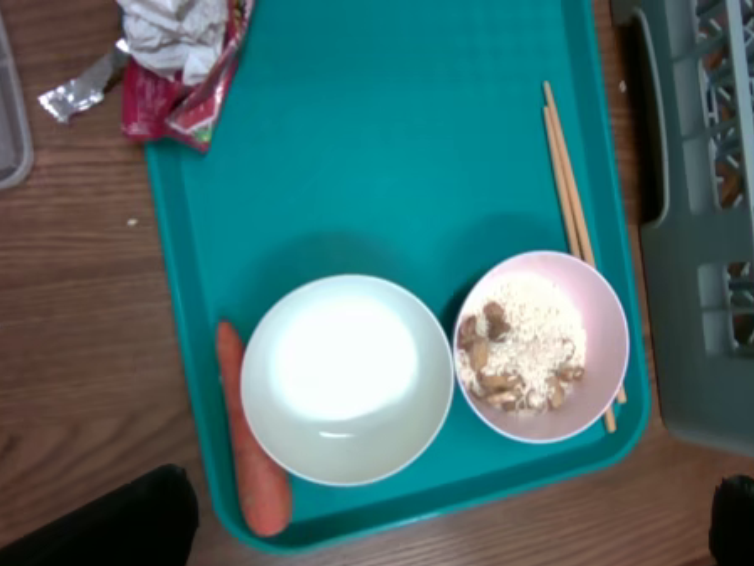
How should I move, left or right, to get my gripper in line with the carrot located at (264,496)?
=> In the photo, the carrot located at (264,496) is found to the left of the gripper.
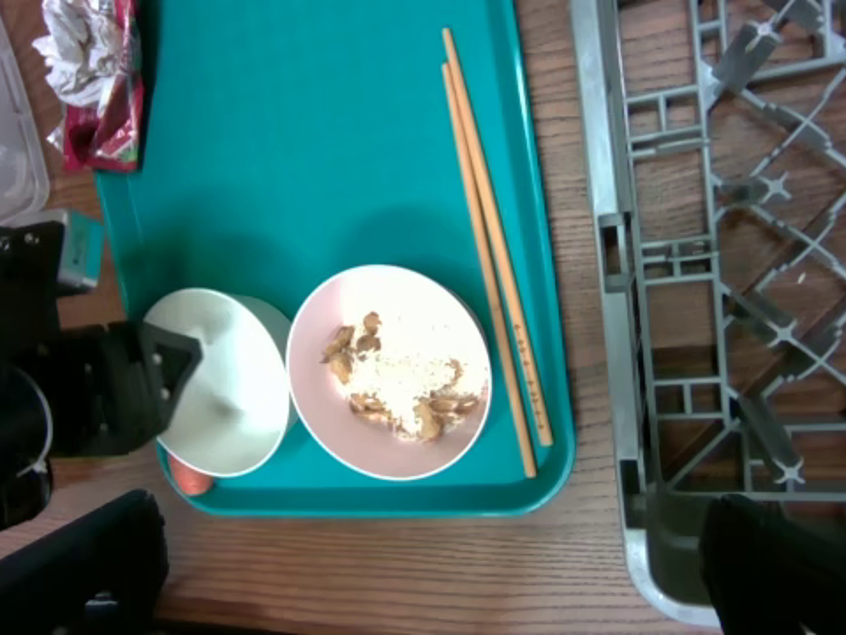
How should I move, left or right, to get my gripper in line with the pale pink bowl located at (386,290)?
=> In the photo, the pale pink bowl located at (386,290) is found to the left of the gripper.
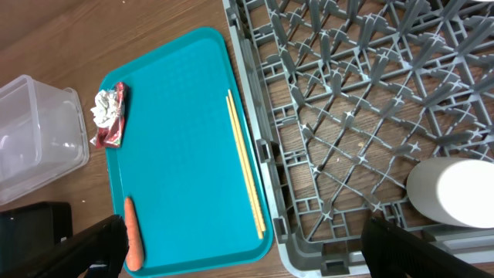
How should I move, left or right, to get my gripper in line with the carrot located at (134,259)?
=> In the photo, the carrot located at (134,259) is found to the left of the gripper.
